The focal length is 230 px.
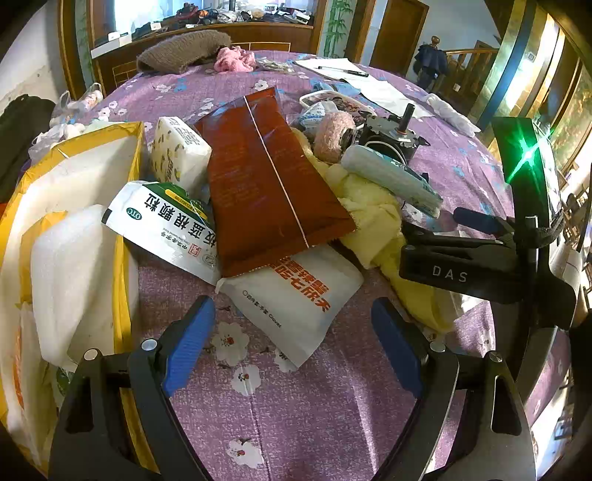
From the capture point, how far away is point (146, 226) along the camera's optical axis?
0.352ft

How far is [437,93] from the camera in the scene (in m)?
2.230

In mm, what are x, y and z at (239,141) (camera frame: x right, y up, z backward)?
(-39, 73, -152)

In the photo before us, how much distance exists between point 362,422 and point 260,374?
0.222 ft

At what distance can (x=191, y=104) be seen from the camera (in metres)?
0.262

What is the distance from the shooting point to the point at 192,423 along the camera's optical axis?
0.290ft

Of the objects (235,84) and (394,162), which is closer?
(394,162)

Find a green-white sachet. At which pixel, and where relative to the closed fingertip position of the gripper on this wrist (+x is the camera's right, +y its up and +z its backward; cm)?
(166, 225), offset (-7.2, 4.4, 1.5)

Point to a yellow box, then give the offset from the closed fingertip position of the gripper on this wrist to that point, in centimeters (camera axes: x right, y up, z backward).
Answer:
(125,259), offset (-9.3, 2.5, 2.9)

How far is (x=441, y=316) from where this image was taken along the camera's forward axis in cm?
13.1

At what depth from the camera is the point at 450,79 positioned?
2.002 m

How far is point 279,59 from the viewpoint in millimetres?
430

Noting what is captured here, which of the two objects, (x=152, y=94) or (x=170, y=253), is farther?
(x=152, y=94)

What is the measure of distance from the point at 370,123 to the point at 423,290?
0.152m

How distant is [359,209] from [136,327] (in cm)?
15.7

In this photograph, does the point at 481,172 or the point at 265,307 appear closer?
the point at 265,307

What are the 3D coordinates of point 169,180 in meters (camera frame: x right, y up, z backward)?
(-0.092, 0.046, -0.148)

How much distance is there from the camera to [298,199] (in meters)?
0.134

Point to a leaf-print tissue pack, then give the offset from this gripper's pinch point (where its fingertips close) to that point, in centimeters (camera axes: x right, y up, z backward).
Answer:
(178, 152), offset (-7.8, 9.6, -0.2)

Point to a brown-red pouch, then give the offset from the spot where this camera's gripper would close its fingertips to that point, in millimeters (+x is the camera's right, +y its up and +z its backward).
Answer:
[266, 177], offset (-17, 75, -9)

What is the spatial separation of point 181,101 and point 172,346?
0.343m
